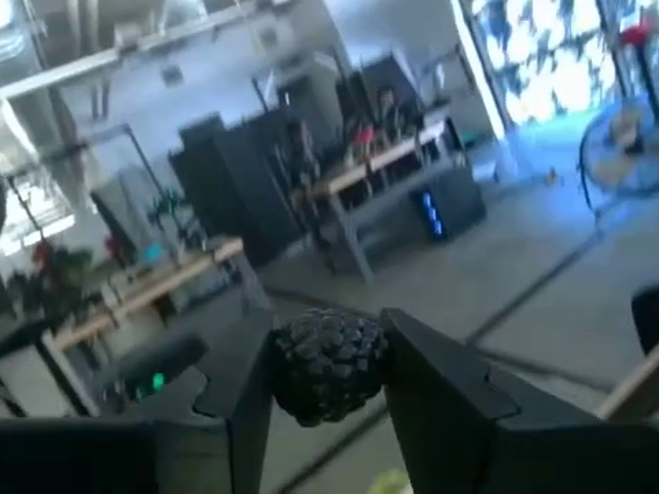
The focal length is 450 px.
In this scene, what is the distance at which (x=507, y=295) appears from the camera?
2.617m

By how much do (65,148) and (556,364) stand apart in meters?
3.648

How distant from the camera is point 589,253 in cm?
267.4

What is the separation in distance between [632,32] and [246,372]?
4683 millimetres

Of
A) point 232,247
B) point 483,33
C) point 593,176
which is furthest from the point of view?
point 483,33

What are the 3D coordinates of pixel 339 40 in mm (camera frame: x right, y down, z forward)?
(85, -1878, 4068)

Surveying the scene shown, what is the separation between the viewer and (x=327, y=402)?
86mm

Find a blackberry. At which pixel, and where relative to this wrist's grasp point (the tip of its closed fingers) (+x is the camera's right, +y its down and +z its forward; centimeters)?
(328, 360), offset (-0.1, 0.2, -2.3)

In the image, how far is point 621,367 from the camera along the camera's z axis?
1783 millimetres

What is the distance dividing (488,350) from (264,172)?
2.337m

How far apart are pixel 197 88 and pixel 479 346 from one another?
3.005 meters

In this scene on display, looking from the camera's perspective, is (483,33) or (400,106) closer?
(400,106)

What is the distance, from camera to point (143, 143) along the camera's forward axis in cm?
358.9

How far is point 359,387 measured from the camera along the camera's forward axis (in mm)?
88

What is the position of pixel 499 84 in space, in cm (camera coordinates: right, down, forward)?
(164.7, -159.2, 449.7)

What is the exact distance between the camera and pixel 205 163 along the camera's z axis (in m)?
3.605

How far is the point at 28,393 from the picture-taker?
110.61 inches

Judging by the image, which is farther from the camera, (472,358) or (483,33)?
(483,33)
